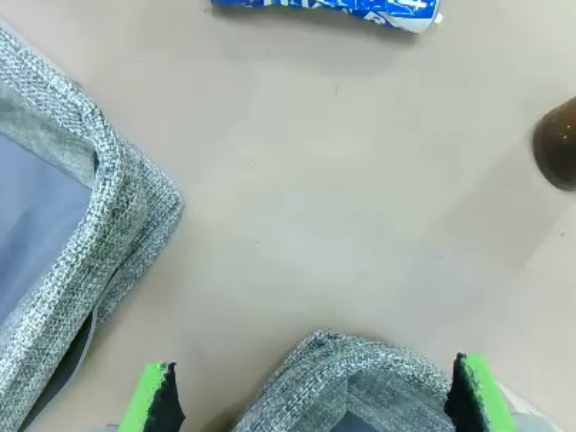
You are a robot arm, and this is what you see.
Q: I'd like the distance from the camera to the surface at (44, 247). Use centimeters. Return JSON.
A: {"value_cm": 24.7}
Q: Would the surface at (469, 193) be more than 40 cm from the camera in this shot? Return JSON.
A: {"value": false}
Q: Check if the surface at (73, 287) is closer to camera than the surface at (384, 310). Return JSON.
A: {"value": true}
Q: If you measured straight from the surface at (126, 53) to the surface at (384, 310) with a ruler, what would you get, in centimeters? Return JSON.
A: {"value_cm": 20.3}
